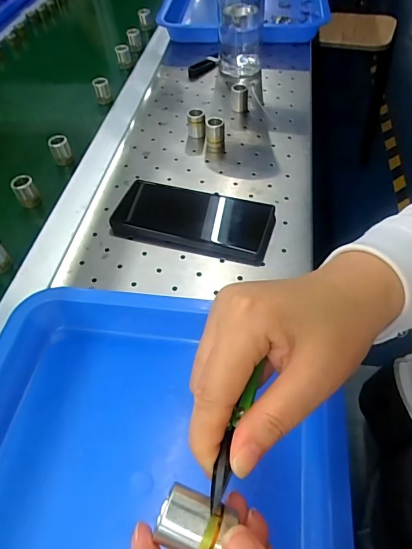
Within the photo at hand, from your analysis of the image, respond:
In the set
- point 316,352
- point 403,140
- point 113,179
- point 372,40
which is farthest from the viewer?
point 403,140

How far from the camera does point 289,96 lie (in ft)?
1.866

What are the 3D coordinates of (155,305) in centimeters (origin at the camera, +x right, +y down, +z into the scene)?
(-4.1, 2.5, 32.6)

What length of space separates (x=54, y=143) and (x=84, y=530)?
0.415m

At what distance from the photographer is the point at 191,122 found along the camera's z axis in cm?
50.2

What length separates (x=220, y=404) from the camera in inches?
6.83

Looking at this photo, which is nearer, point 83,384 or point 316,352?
point 316,352

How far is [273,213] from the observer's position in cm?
42.0

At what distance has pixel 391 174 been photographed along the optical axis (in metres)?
1.545

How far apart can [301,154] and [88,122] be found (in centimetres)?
30.4

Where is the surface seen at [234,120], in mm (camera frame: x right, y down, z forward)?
(38, -210, 547)

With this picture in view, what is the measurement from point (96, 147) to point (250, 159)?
194 millimetres

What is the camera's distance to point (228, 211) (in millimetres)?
410

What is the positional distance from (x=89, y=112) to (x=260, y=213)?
33.4 centimetres

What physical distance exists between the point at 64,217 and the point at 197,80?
32.0 centimetres

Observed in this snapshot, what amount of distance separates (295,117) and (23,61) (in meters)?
0.576

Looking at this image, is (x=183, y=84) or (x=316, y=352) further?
(x=183, y=84)

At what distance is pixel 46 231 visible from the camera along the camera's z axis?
42.1 centimetres

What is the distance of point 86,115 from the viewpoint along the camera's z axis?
0.583 metres

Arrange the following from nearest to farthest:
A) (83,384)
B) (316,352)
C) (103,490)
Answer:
1. (316,352)
2. (103,490)
3. (83,384)

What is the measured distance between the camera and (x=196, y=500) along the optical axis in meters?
0.168

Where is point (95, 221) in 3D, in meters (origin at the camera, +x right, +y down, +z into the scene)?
(-0.119, -0.057, 0.432)

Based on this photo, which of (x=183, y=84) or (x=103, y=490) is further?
(x=183, y=84)
